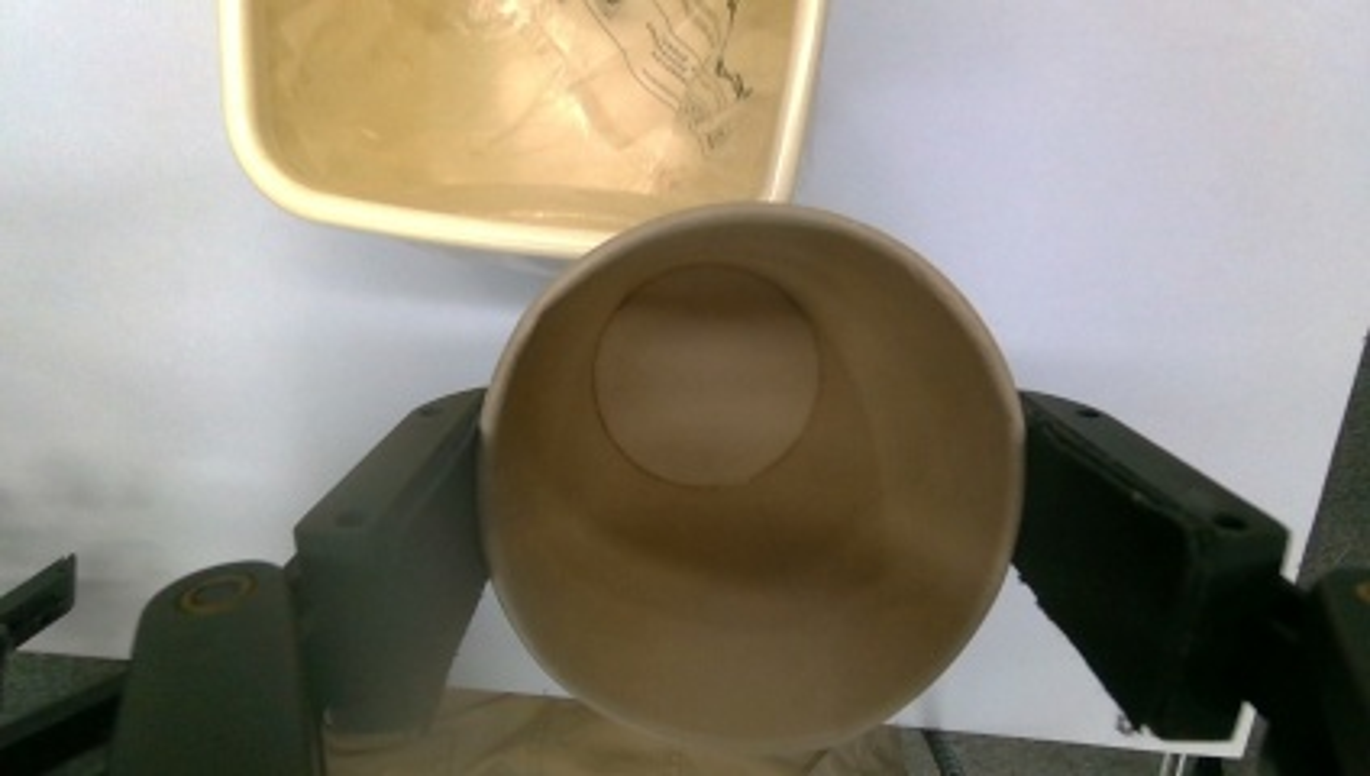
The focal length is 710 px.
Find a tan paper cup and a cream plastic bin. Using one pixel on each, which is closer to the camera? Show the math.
Tan paper cup: at (754, 421), depth ≈ 17.8 cm
Cream plastic bin: at (505, 124), depth ≈ 32.1 cm
Depths: 17.8 < 32.1
Closer: tan paper cup
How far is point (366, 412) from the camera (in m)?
0.352
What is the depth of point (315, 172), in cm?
21.2
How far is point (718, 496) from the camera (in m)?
0.177
